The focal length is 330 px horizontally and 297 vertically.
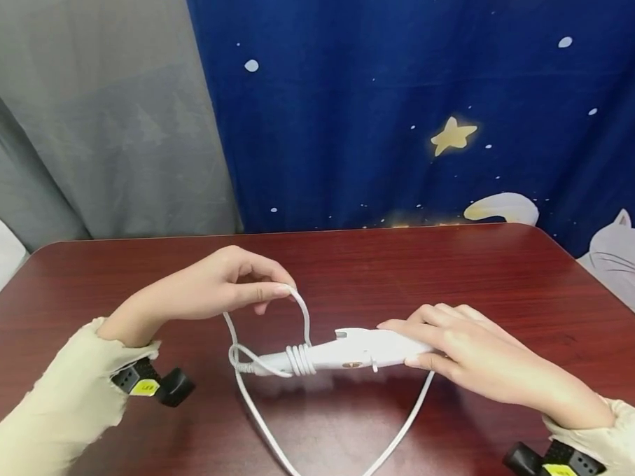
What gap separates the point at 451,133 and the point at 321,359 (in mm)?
442

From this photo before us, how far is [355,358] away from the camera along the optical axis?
0.344m

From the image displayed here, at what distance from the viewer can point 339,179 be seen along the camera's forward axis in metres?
0.594

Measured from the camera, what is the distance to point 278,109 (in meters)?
0.491

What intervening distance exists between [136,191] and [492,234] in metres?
0.695

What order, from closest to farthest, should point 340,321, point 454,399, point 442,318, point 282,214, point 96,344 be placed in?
point 96,344
point 442,318
point 454,399
point 340,321
point 282,214

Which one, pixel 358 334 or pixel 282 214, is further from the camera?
pixel 282 214

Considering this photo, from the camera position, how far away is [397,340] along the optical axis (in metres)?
0.348

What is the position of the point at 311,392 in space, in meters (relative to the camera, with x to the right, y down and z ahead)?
(-0.008, 0.211, 0.406)

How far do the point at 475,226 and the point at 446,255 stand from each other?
0.130 metres

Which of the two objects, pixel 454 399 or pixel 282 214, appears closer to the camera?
pixel 454 399

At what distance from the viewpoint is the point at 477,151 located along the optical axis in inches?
23.22

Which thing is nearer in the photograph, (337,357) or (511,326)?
(337,357)

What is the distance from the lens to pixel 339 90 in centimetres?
48.0

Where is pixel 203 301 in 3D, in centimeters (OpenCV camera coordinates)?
(-9.1, 5.7, 25.8)

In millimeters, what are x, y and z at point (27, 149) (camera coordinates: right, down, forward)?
(-503, -171, 537)

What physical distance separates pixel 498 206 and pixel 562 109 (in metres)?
0.206

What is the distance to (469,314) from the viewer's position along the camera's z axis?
0.345m

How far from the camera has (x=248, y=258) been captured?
276mm

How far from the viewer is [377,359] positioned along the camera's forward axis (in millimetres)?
341

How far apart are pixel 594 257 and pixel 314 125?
1.723ft

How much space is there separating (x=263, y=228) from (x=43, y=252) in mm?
417

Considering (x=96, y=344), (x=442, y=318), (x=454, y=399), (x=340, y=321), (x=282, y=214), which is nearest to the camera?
(x=96, y=344)
